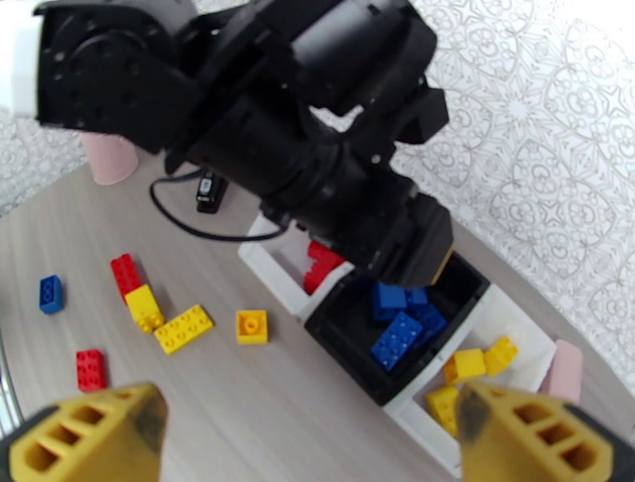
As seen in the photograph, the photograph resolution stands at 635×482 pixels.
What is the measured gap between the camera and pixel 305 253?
439 millimetres

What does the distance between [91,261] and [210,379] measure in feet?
0.812

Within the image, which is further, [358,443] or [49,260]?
[49,260]

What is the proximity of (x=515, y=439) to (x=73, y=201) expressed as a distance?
2.048 feet

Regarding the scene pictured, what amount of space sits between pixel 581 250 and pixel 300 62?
0.498 metres

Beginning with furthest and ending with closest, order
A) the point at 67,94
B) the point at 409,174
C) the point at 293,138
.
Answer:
the point at 409,174, the point at 293,138, the point at 67,94

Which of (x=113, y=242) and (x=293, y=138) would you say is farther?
(x=113, y=242)

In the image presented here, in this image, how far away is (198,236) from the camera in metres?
0.436

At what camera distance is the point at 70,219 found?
430mm

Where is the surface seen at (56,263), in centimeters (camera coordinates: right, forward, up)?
(-38.5, 37.5, -2.8)

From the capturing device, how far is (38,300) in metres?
0.333

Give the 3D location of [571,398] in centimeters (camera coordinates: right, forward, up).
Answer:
(34.5, 29.3, -20.6)

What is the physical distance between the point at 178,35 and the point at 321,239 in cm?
15.7

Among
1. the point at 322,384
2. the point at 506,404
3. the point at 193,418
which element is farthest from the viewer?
the point at 322,384

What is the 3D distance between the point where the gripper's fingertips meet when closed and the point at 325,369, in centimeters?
26.8

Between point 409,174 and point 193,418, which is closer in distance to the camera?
point 193,418

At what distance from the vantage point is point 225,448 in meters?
0.274

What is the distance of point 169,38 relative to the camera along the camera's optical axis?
0.293ft

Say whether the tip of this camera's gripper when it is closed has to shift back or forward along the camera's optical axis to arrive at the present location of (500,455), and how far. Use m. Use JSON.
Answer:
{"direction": "back", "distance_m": 0.030}

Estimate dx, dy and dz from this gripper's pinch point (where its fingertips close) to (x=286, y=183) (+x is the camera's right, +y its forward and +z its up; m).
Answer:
(-0.017, 0.077, 0.080)

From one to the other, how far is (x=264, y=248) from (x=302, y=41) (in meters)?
0.322

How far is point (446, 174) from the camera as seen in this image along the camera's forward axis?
1.726 ft

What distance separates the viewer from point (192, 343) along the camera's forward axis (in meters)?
0.343

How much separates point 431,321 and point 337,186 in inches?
10.04

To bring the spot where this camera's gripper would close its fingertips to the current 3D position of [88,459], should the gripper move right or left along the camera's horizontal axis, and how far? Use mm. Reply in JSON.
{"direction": "left", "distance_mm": 53}

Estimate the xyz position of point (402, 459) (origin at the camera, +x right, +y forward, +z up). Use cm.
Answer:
(9.3, 28.1, -22.5)

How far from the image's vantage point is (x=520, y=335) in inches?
12.79
